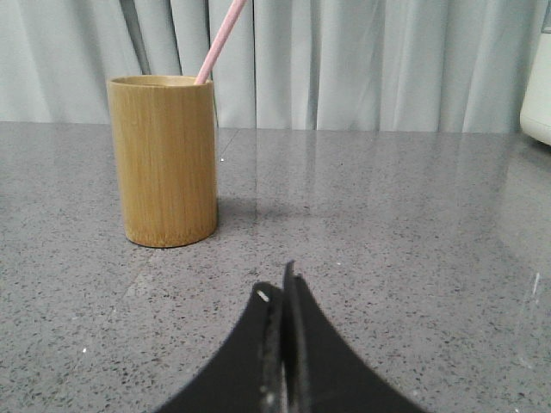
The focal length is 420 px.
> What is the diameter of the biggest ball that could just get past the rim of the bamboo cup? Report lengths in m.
0.074 m.
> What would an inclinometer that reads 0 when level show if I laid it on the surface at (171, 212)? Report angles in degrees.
89°.
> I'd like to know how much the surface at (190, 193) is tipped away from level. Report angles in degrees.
89°.
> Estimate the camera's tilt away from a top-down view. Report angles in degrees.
67°.
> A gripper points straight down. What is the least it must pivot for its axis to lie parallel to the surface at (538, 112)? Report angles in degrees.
5°.
